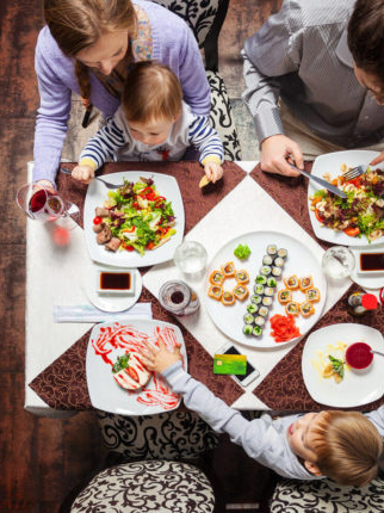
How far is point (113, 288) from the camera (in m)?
1.532
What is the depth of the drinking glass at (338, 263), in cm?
149.9
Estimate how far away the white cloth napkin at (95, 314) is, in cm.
153.1
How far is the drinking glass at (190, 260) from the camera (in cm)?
150.6
